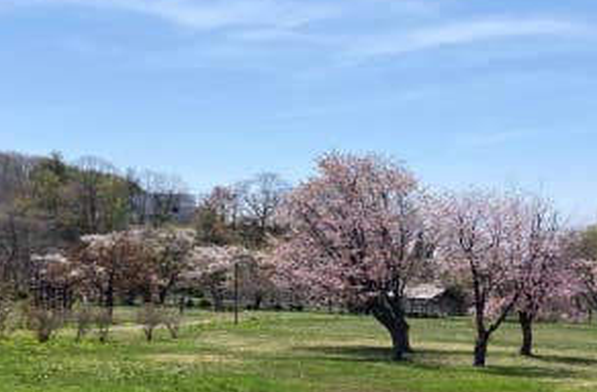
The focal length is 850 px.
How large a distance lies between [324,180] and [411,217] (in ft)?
16.5

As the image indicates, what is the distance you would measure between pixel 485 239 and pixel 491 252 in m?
0.64

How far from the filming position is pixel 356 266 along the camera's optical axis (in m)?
41.6

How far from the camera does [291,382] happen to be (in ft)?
87.2

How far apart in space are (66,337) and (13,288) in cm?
3089

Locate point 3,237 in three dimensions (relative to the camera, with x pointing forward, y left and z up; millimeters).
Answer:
(80645, 27490, -4043)

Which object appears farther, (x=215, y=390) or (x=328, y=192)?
(x=328, y=192)

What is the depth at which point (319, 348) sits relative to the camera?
42310 mm

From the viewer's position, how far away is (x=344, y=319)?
2947 inches

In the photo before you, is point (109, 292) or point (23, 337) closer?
point (23, 337)

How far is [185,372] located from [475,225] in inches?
663

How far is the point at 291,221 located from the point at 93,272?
36.0m

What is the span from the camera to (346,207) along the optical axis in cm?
4247

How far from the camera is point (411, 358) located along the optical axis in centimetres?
3798

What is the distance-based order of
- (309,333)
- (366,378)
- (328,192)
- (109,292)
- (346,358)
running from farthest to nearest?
(109,292) > (309,333) > (328,192) > (346,358) > (366,378)

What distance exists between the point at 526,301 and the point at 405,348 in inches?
245

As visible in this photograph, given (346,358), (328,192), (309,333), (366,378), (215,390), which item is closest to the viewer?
(215,390)

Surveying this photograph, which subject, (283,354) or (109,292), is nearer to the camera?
(283,354)

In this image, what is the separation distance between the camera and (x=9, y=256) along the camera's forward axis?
230 feet

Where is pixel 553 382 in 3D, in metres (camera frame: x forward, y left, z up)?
(28.71, -8.87, -6.51)

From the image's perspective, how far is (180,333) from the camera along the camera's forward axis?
5103cm

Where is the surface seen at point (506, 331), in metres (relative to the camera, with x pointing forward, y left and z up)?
(64.96, -16.24, -10.63)

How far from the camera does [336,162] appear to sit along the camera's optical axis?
43.8m
